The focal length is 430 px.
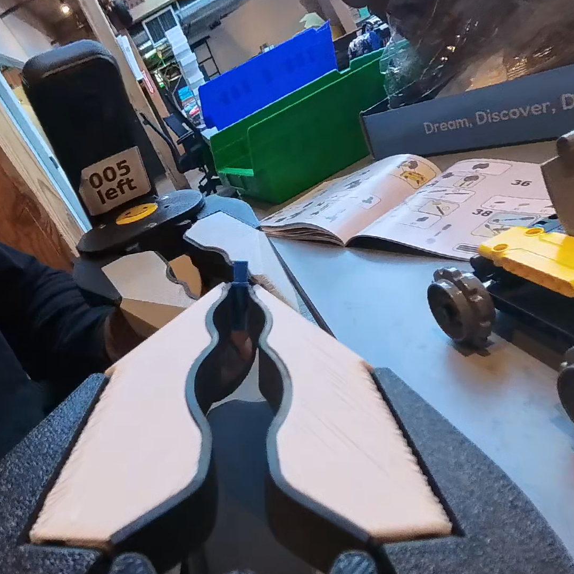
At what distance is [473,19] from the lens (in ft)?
1.543

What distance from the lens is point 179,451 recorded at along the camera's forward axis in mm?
72

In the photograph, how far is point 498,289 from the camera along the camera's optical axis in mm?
220

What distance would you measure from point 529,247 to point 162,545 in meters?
0.194

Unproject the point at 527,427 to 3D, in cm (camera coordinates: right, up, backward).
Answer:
(8.8, -5.5, -16.6)

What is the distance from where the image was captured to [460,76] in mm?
482

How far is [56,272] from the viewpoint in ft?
1.282

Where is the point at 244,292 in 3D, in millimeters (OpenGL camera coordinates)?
(-15, -3, -135)

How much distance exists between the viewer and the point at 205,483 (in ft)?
0.220

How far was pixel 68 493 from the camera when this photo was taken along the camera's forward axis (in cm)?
6.2

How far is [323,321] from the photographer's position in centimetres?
29.1

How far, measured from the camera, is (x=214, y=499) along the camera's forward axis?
0.247 feet

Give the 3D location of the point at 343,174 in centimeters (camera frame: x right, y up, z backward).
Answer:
(6.7, 14.2, -59.8)
